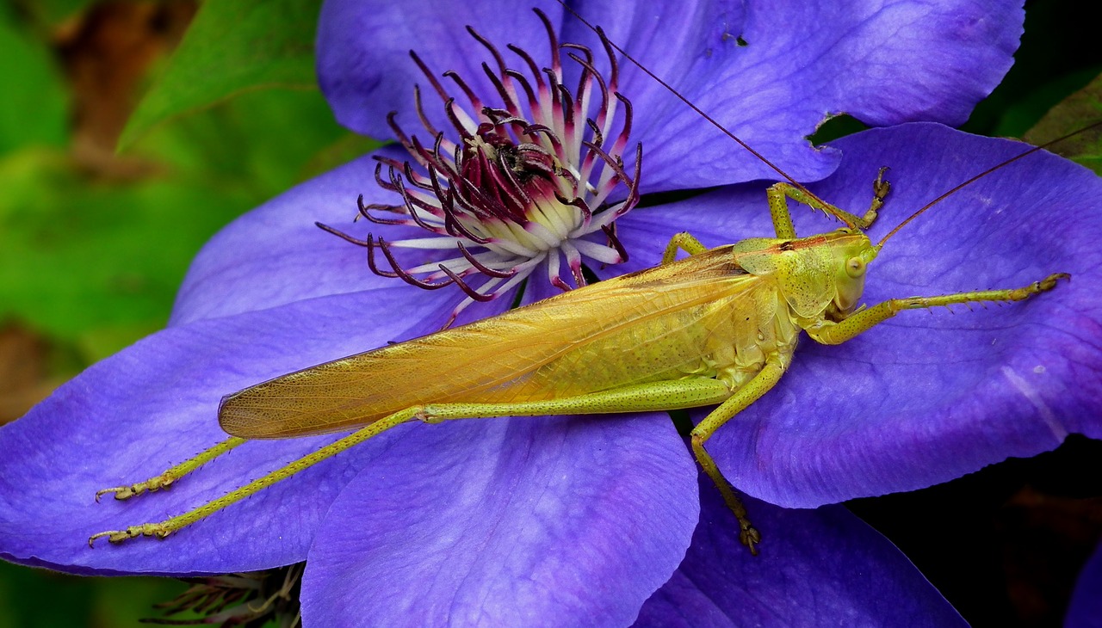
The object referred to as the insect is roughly 7.7 centimetres long.
